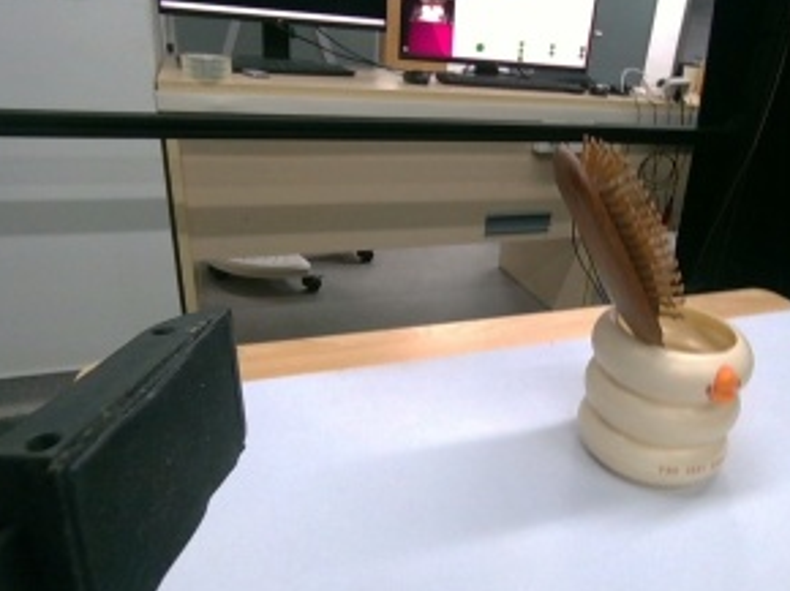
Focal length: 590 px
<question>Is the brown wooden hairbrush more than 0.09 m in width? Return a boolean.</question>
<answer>False</answer>
